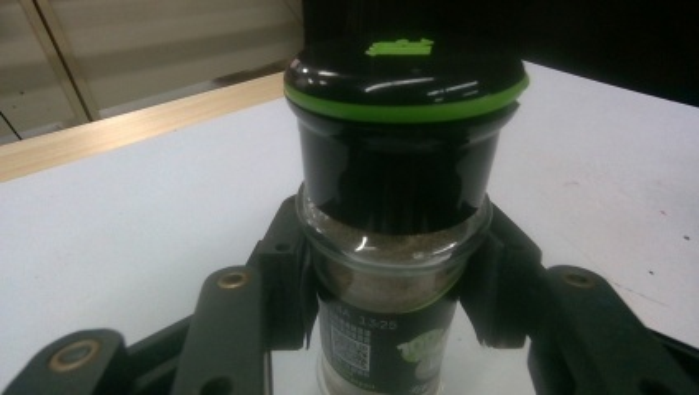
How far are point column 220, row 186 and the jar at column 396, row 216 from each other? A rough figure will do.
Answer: My estimate is 8 inches.
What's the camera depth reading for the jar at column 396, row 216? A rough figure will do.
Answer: 2 inches or so.
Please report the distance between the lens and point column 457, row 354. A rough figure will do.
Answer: Looks like 6 inches.
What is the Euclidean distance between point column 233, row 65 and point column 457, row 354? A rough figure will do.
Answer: 58 inches or so.
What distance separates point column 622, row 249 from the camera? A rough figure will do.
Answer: About 8 inches from the camera.
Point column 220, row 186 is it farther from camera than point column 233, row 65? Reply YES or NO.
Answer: NO
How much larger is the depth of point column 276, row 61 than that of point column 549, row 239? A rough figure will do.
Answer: I'd say 52 inches.
